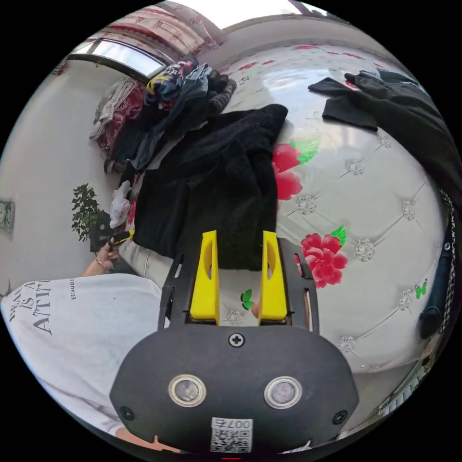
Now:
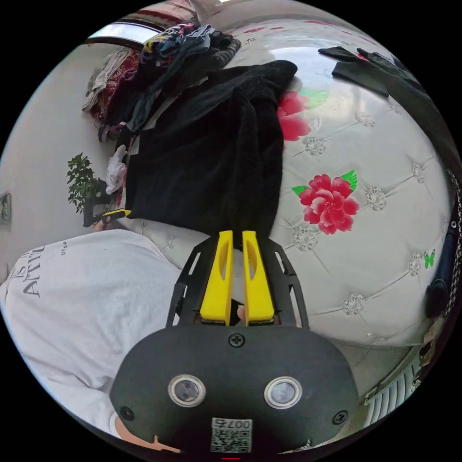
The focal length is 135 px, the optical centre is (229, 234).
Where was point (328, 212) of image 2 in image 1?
[319, 268]
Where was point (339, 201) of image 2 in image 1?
[329, 257]
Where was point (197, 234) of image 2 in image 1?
hidden
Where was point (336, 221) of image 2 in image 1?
[326, 276]
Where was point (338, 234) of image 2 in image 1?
[328, 287]
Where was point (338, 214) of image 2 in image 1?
[327, 269]
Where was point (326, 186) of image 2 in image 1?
[317, 244]
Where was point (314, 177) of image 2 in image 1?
[305, 236]
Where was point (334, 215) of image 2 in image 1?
[324, 270]
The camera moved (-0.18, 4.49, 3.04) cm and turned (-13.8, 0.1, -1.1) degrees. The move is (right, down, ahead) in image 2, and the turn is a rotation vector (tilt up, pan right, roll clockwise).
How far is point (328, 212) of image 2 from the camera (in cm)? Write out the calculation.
In image 1: (319, 268)
Lens distortion: too large to triangulate
Depth by eye ≈ 17.0 cm
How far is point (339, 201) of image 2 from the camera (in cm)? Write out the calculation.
In image 1: (329, 257)
Lens distortion: too large to triangulate
Depth by eye ≈ 16.0 cm
